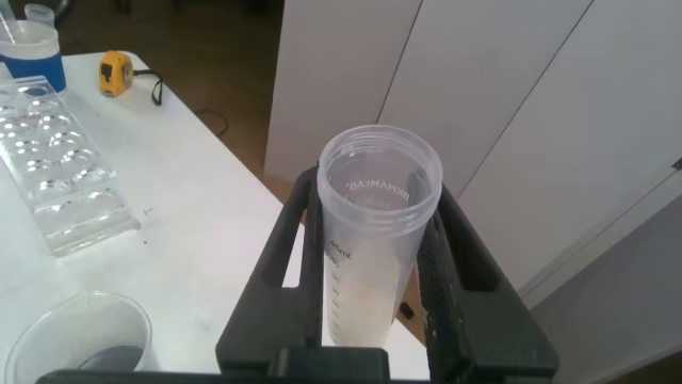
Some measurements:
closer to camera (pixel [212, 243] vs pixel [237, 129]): pixel [212, 243]
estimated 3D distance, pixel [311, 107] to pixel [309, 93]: 5 cm
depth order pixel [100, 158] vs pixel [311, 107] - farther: pixel [311, 107]
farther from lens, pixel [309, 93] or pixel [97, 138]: pixel [309, 93]
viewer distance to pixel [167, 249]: 40 cm
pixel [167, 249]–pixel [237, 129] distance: 146 cm
